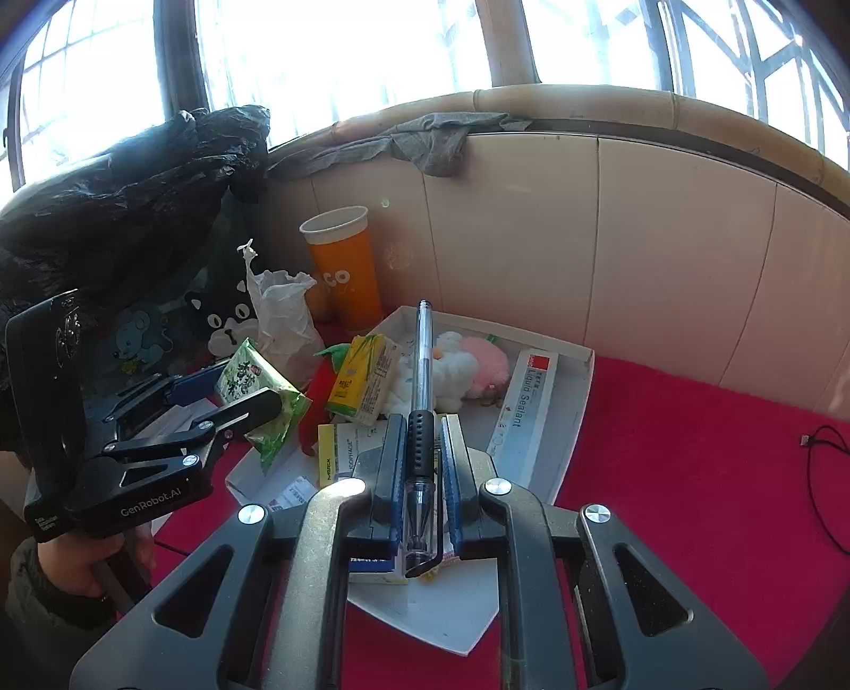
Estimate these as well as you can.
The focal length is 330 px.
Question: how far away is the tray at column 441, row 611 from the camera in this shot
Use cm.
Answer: About 18.1 cm.

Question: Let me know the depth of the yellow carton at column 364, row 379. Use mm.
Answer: About 256 mm.

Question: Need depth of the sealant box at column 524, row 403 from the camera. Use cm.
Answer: About 28.7 cm.

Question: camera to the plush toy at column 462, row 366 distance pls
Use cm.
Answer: About 27.7 cm.

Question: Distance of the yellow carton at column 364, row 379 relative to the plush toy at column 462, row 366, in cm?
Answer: About 8.3 cm.

